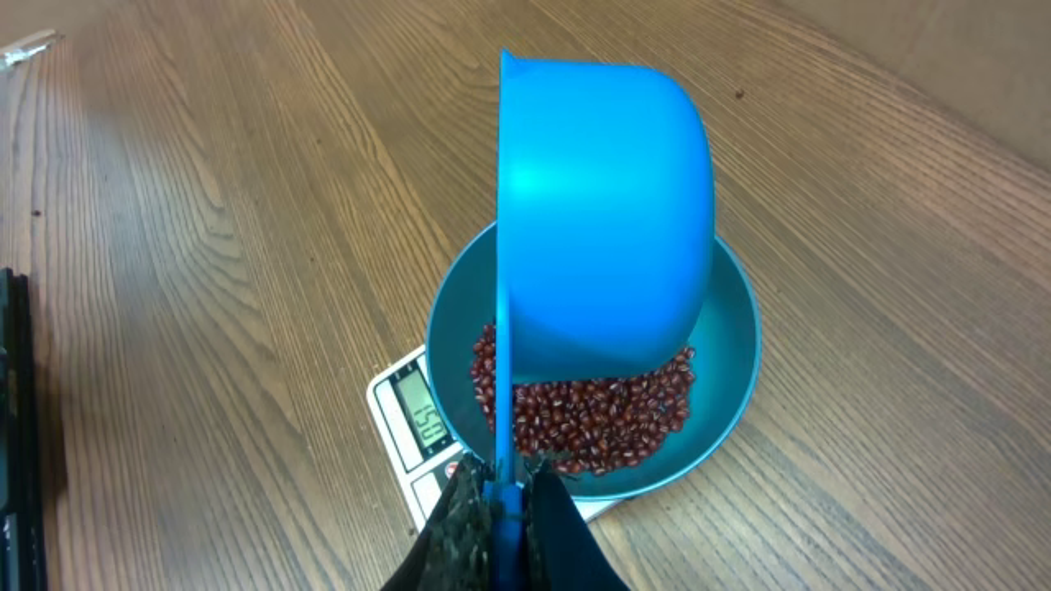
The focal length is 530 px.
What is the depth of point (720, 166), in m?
0.416
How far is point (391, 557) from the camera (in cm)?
33.7
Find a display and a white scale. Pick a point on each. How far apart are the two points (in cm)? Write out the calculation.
Display: pixel (417, 399), depth ≈ 36.2 cm
White scale: pixel (424, 450), depth ≈ 34.6 cm
Gap across the image ≈ 3.1 cm
Depth gap = 36.2 - 34.6 = 1.6 cm
Total distance = √(gap across the image² + depth gap²) = √(3.1² + 1.6²) = 3.5 cm
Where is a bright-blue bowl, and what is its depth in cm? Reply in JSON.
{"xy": [728, 329], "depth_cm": 27.9}
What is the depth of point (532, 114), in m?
0.099
